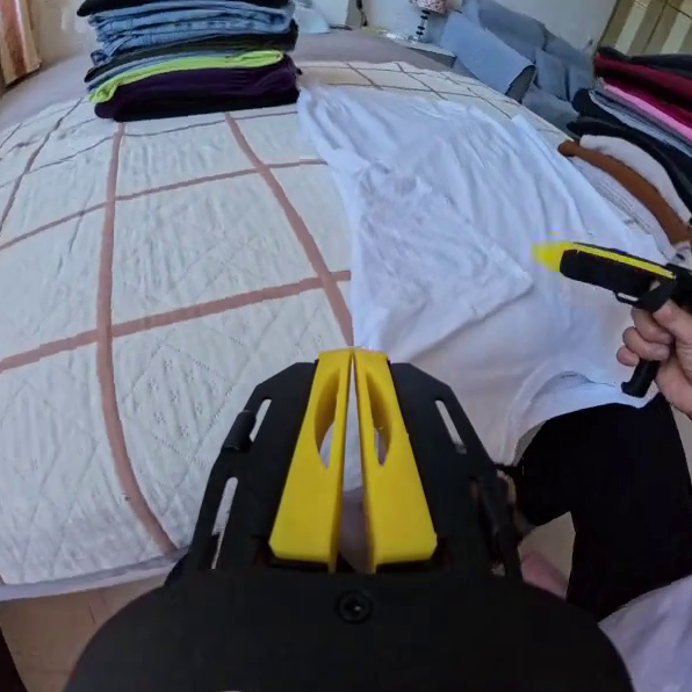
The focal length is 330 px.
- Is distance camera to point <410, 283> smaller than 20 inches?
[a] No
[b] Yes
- b
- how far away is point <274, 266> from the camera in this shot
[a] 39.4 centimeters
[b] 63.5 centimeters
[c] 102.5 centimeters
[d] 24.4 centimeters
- d
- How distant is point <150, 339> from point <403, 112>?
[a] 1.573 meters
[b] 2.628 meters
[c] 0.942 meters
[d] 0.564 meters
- d
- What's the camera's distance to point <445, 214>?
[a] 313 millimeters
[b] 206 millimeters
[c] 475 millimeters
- a
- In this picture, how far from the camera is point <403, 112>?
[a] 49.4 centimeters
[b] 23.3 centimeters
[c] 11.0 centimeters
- a
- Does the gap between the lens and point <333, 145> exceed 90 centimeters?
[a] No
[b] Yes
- a
